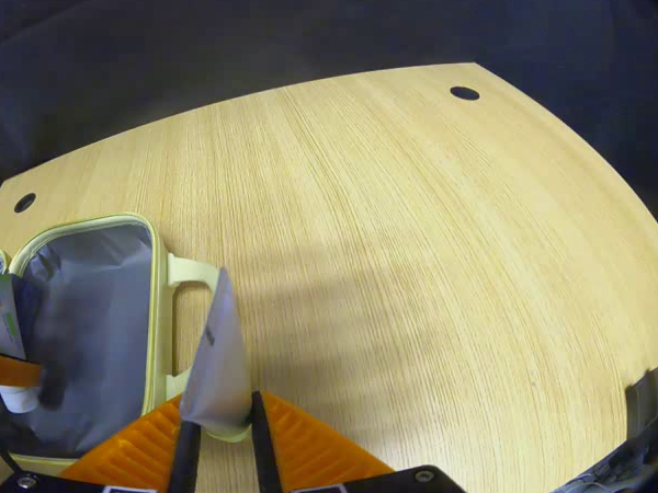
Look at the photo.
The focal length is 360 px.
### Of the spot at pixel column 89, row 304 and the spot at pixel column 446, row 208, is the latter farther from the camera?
yes

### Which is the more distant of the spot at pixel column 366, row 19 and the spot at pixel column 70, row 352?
the spot at pixel column 366, row 19

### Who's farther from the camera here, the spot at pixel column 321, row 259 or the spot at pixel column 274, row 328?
the spot at pixel column 321, row 259

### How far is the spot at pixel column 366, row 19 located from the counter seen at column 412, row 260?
18.7 in

